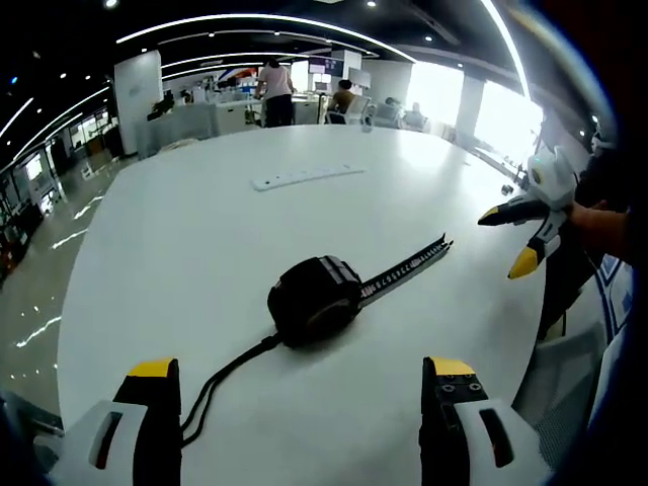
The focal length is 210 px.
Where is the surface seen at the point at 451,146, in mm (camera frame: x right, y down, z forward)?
(1119, -885, 1267)

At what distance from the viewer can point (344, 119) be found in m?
2.877

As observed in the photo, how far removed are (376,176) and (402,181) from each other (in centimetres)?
7.9

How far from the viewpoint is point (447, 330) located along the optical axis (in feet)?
0.739

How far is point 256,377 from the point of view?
18.2cm

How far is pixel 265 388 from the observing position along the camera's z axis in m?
0.175

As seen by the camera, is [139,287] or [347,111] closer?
[139,287]

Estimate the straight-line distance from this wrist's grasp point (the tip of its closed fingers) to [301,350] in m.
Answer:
0.100

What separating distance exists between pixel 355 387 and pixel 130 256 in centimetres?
39.0

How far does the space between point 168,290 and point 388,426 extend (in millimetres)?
306

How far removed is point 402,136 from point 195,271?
1331mm

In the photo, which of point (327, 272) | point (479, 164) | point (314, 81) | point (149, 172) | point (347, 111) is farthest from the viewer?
point (314, 81)

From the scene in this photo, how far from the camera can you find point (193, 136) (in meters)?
0.818

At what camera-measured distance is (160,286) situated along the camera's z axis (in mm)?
243

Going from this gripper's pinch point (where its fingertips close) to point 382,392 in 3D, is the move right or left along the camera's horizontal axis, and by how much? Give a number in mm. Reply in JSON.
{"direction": "right", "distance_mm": 68}

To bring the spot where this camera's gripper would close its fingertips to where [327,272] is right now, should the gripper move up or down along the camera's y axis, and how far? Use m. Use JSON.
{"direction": "up", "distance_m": 0.046}

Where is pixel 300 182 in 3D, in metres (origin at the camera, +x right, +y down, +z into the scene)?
(-0.024, -0.168, 0.462)

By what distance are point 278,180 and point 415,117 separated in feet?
15.376

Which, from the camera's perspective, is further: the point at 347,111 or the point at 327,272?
the point at 347,111

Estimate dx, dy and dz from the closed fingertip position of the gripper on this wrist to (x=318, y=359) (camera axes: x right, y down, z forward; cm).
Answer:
(0.4, 4.6, 8.5)

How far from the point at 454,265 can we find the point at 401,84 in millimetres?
6057

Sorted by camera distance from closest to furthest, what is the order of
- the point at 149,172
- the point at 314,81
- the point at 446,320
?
the point at 446,320 < the point at 149,172 < the point at 314,81

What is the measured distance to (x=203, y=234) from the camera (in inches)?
12.64

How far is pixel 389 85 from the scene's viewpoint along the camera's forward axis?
13.119 feet

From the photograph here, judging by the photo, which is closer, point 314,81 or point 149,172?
point 149,172

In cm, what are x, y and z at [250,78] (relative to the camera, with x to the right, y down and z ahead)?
(-154.3, -459.5, 391.6)

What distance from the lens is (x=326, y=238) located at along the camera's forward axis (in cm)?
33.1
